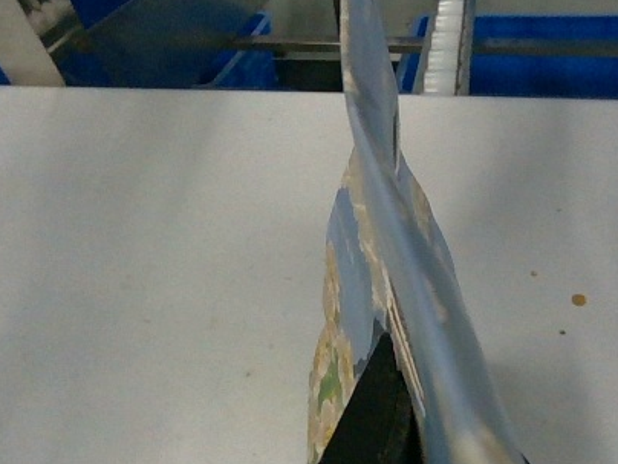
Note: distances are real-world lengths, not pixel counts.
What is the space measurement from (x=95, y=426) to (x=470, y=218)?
15.9cm

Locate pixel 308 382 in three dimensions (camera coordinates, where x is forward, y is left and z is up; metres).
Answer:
(0.214, 0.000, -0.052)

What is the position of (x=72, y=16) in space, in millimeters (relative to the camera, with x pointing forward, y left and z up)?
(354, 134, 123)

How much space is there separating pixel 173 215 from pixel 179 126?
0.188 ft

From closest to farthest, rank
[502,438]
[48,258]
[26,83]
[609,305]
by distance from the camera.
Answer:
1. [502,438]
2. [609,305]
3. [48,258]
4. [26,83]

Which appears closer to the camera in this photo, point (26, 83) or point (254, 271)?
point (254, 271)

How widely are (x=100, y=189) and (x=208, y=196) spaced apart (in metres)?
0.054

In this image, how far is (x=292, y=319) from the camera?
23.0 centimetres

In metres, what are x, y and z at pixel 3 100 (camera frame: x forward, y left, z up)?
(0.344, 0.166, 0.072)

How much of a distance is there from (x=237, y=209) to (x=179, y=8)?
29.0 cm

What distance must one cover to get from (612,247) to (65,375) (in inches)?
8.26

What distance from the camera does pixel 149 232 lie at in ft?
0.886

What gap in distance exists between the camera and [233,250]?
256mm

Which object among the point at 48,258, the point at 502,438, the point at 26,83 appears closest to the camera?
the point at 502,438

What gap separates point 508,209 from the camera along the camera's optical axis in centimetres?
24.4

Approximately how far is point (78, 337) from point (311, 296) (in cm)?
9.1

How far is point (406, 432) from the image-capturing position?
75mm

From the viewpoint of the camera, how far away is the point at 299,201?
0.266m

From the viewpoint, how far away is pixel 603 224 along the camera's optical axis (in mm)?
232

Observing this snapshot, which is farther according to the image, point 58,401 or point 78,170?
point 78,170

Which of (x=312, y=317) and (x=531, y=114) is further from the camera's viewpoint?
(x=531, y=114)

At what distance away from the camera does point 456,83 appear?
423 millimetres

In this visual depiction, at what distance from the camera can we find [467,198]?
252 mm
